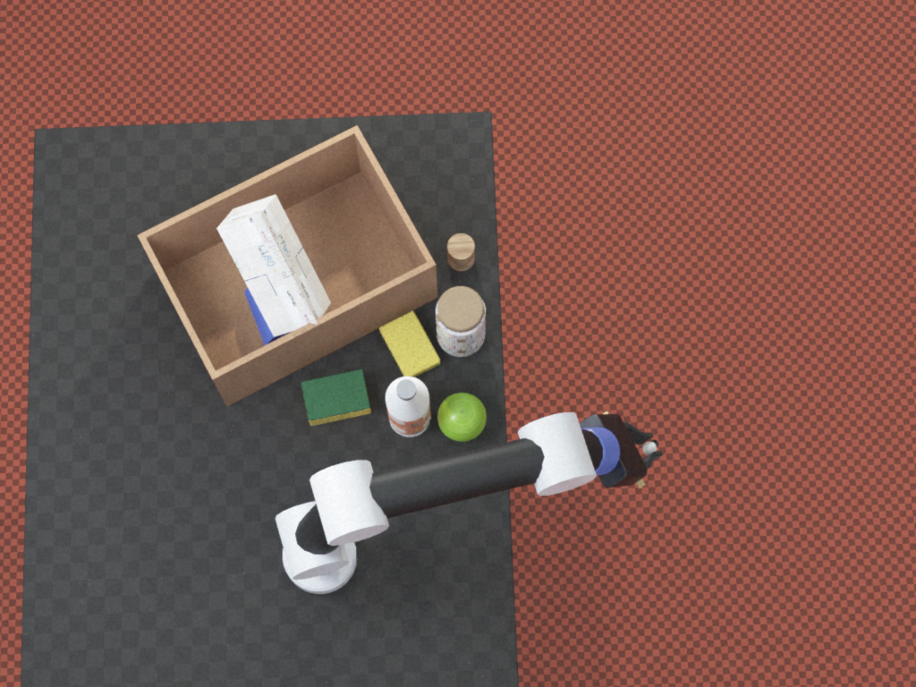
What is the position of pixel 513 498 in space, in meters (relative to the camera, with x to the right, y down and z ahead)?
(0.114, 0.317, 3.752)

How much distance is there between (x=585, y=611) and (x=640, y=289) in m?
0.690

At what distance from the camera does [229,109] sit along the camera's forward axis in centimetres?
398.8

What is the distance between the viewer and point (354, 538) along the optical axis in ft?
8.254

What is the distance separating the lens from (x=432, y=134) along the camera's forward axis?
9.970ft

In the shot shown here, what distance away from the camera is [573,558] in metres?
3.718

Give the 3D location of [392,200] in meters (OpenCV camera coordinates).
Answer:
(-0.101, -0.220, 2.832)

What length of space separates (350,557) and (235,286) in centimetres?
48.7

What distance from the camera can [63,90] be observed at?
4002 millimetres

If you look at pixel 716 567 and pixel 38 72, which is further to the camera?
pixel 38 72

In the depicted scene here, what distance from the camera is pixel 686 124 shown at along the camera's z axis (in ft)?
13.032

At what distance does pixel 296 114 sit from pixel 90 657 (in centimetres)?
154.4

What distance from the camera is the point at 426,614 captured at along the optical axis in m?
2.825

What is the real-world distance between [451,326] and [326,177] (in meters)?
0.359

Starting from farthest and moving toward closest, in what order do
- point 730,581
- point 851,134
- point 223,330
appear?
point 851,134
point 730,581
point 223,330

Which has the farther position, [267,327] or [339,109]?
[339,109]

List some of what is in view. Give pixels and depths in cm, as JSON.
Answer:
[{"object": "box", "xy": [274, 265], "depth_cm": 274.1}]

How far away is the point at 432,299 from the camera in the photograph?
2.956 m
